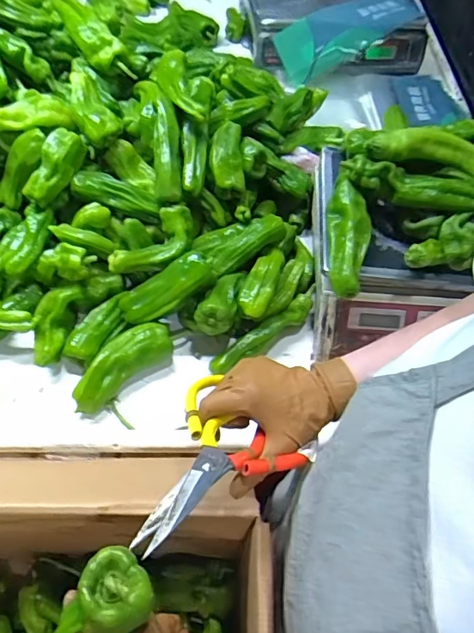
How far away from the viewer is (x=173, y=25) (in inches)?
39.34

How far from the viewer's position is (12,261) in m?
0.60

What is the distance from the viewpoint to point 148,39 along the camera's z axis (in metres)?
0.96

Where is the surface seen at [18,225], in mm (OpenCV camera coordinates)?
(-289, -120, 639)

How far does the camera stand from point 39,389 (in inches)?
23.61

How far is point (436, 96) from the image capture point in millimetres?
939

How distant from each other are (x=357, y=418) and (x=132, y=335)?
345 mm

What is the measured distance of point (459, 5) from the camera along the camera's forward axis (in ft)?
3.67

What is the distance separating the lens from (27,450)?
54.4 centimetres

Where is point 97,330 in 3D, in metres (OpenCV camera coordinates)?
(-0.175, 0.018, 0.605)

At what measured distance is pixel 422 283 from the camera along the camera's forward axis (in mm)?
602

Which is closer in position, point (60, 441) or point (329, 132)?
point (60, 441)

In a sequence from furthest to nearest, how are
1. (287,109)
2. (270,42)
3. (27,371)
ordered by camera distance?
(270,42)
(287,109)
(27,371)

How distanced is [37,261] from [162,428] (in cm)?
26.7

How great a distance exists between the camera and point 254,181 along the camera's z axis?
0.69 metres

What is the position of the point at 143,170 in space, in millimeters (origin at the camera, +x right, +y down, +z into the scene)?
(-129, -201, 667)

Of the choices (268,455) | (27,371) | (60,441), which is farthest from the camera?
(27,371)

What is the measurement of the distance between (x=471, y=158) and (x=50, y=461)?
24.04 inches

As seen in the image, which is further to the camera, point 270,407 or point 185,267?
point 185,267

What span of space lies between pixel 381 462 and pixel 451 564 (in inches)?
2.67

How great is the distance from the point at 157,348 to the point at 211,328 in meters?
0.07

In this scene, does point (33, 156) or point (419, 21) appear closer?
point (33, 156)

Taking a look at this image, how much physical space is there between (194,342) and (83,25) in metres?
0.47
